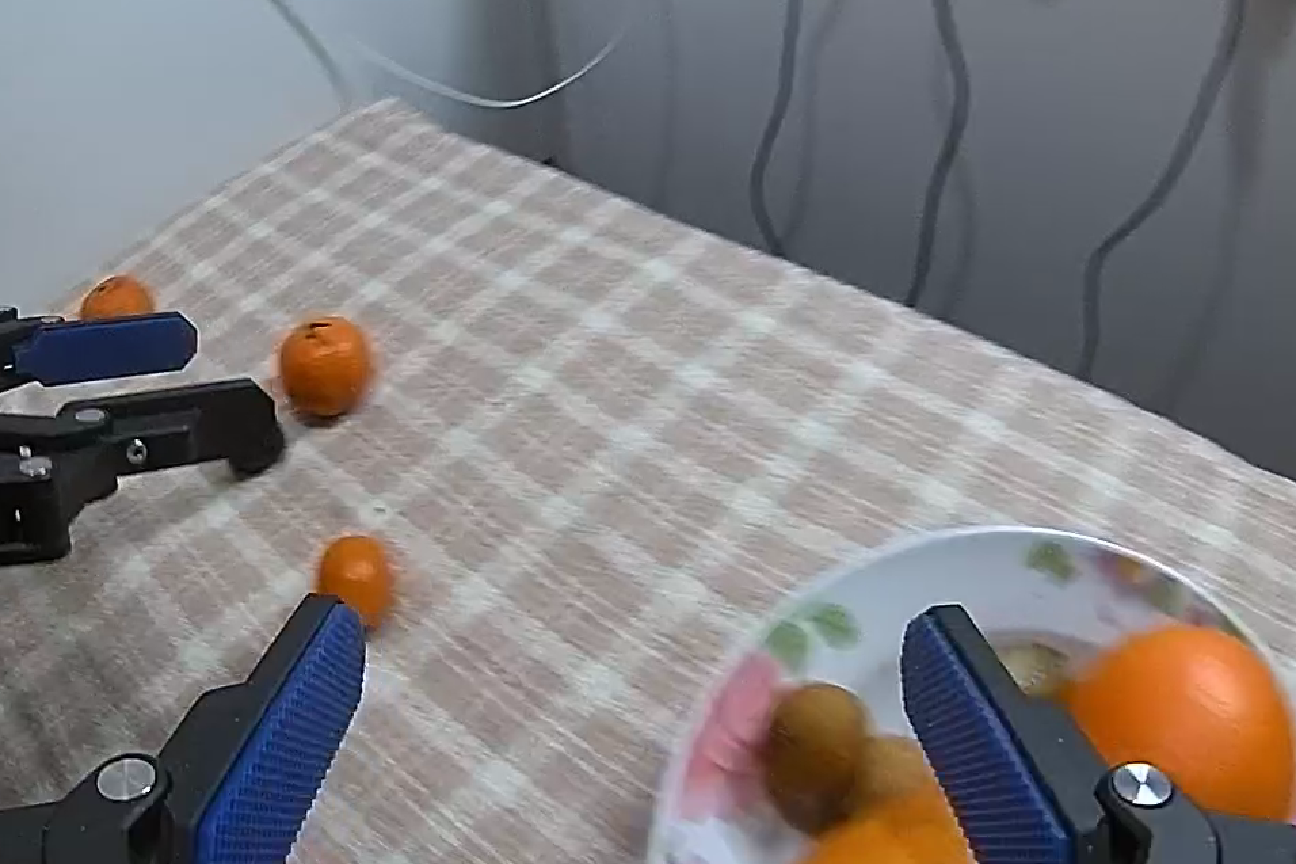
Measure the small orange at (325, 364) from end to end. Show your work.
True size: about 3.7 cm
Edge pixels: (317, 317), (334, 416)
Apparent size = sqrt((334 - 317)^2 + (416 - 317)^2) = 100 px
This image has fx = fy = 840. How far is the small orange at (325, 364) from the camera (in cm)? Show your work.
Distance from the camera = focal length * true size / apparent size = 840 * 3.7 / 100 = 31.1 cm
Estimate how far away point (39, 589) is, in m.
0.247
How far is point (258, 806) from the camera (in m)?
0.075
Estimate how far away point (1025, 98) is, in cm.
40.6
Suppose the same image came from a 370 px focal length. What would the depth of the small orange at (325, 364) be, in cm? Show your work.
Distance from the camera = focal length * true size / apparent size = 370 * 3.7 / 100 = 13.7 cm
